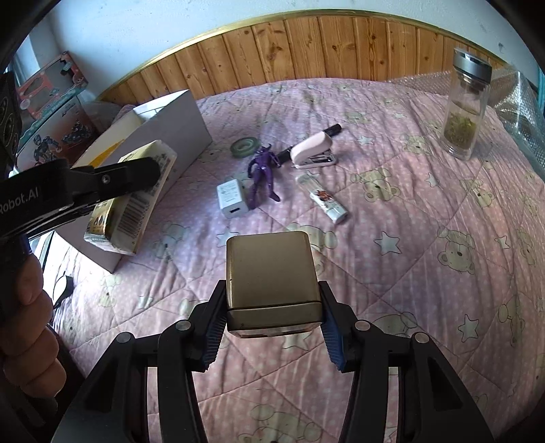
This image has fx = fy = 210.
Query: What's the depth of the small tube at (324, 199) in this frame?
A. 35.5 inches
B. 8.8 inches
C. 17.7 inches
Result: B
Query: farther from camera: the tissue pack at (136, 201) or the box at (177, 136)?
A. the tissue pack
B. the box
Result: B
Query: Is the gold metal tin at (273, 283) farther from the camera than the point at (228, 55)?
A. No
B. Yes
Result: A
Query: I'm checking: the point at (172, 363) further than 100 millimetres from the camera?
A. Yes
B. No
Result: B
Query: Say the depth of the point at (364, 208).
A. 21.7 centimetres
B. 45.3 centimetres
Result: A
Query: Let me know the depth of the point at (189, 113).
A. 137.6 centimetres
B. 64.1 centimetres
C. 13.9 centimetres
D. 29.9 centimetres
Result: D
